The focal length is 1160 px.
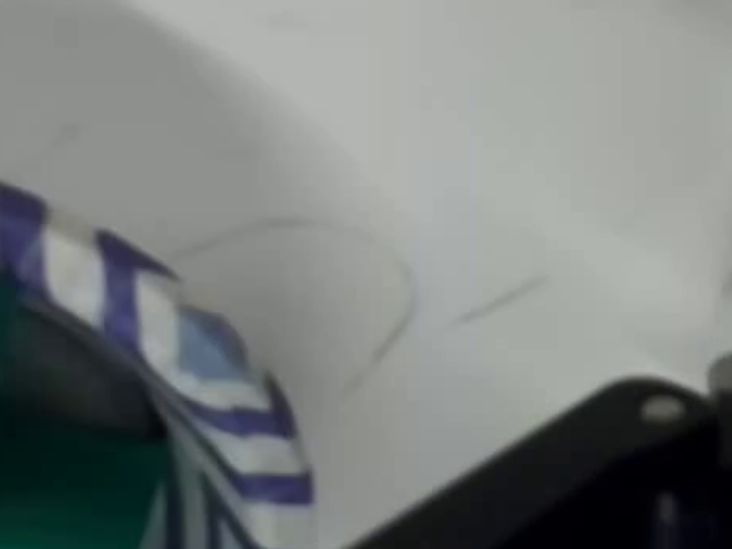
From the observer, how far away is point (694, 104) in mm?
216

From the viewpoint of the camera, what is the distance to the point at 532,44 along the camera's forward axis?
0.207m

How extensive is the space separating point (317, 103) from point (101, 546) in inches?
3.07

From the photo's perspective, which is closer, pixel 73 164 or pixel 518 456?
pixel 518 456

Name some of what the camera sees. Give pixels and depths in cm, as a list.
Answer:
- blue-and-white patterned bowl [85,276]: 17.2 cm

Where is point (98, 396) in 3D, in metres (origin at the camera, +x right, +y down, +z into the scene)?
(-0.041, 0.019, 0.202)

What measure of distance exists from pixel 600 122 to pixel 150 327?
9.1cm

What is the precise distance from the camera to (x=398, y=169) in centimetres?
21.3

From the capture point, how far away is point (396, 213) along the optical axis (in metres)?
0.216

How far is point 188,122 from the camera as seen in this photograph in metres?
0.203

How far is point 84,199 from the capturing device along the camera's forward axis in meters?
0.205

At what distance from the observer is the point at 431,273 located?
222mm

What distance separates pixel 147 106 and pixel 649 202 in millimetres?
94

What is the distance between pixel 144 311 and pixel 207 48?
4.9 centimetres

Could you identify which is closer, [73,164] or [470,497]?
[470,497]

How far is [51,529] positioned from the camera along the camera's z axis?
7.35 inches

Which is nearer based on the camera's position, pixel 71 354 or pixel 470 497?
pixel 470 497

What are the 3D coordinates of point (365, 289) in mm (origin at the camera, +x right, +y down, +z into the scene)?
(0, 3, 220)
